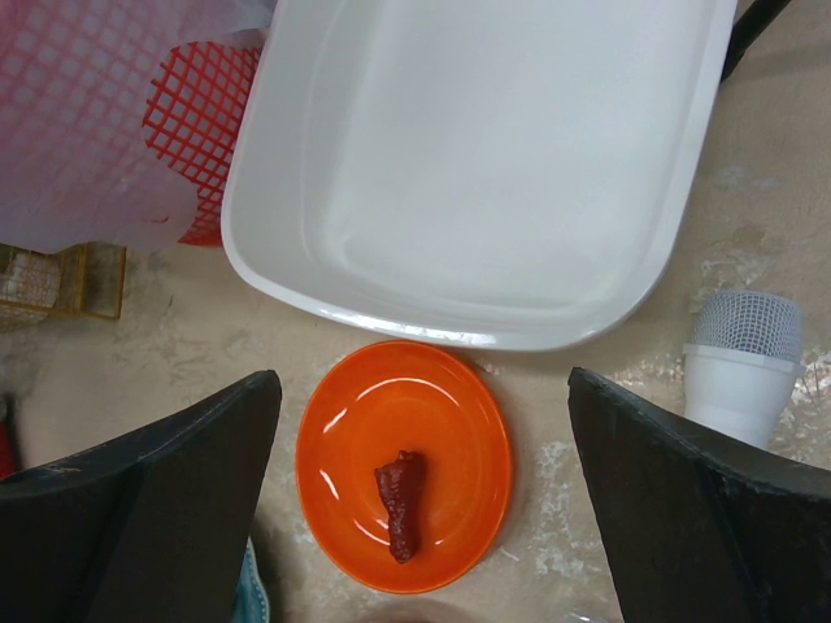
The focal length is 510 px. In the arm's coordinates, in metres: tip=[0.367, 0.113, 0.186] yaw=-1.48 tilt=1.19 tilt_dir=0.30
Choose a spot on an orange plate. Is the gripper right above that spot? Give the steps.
Orange plate: at (396, 396)
Spot straight below the gripper: (555, 419)
Gap right in the picture ~ -0.100 m
Gap up in the picture ~ 0.017 m
Picture right, in the arm's axes = (cos(yaw), sin(yaw)) = (cos(-1.48), sin(-1.48)) = (0.091, -0.996)
Picture up, in the arm's axes = (-sin(yaw), cos(yaw)) = (0.996, 0.091)
Move = gap right * picture right + gap up * picture up = -0.100 * (0.091, -0.996) + 0.017 * (0.996, 0.091) = (0.008, 0.101) m
Goal = tip + move = (0.367, 0.113) + (0.008, 0.101) = (0.375, 0.214) m
Length of the move = sqrt(0.008**2 + 0.101**2) = 0.101 m
Lined up (within 0.02 m)? 0.101 >= 0.02, so no
